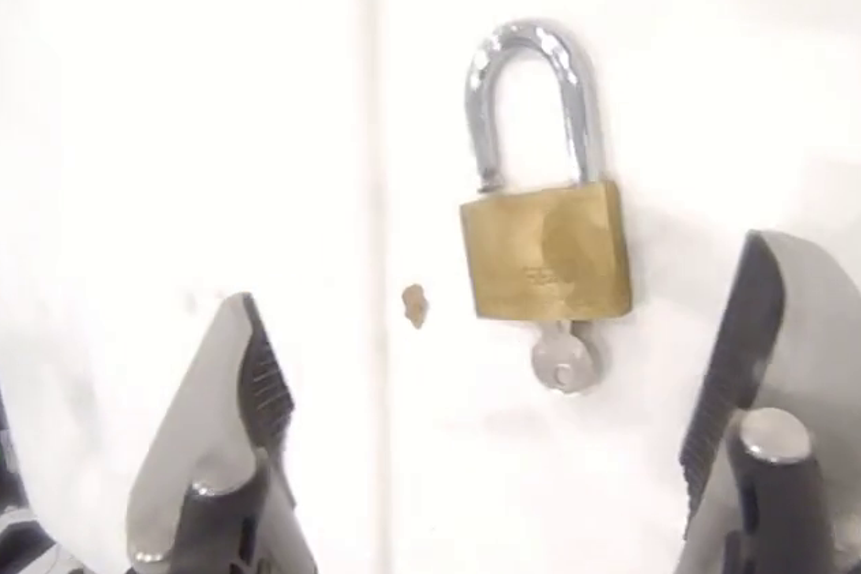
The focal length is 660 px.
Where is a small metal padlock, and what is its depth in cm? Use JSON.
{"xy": [547, 258], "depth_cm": 16.8}
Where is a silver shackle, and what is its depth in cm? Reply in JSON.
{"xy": [511, 37], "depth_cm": 16.9}
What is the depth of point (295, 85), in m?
0.218
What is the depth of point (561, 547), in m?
0.201
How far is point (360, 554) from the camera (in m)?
0.262
